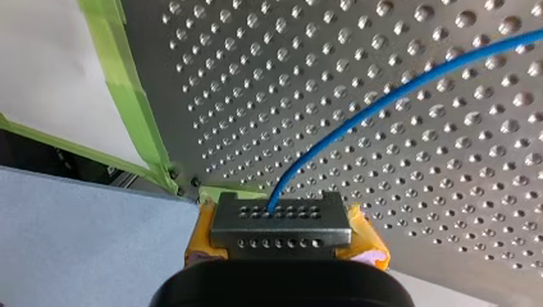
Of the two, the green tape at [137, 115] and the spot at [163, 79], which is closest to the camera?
The spot at [163, 79] is closer to the camera.
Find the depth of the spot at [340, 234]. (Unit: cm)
It's about 11.3 centimetres away.
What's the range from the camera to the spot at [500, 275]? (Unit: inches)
12.6 inches, roughly.
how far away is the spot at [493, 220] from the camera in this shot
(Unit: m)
Roughly 0.281 metres from the viewpoint.
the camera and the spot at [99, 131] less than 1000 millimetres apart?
yes
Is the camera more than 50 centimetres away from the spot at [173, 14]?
no
